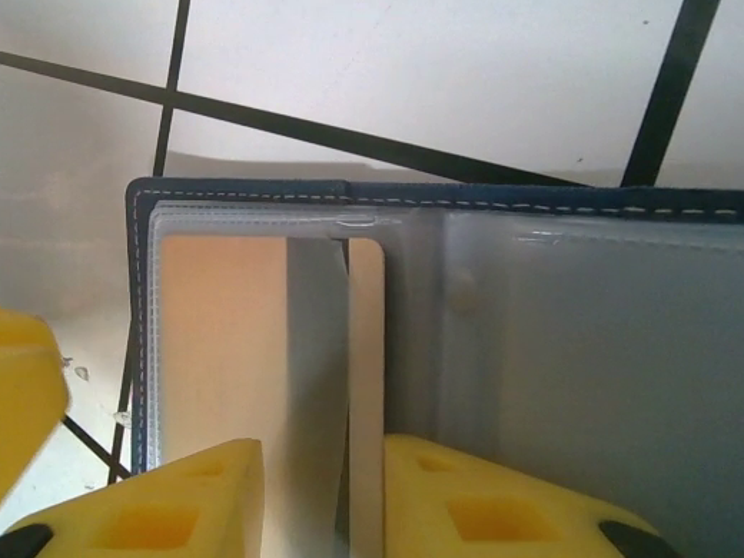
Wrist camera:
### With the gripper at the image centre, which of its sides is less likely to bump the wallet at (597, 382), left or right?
left

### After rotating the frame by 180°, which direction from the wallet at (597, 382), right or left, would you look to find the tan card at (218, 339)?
right

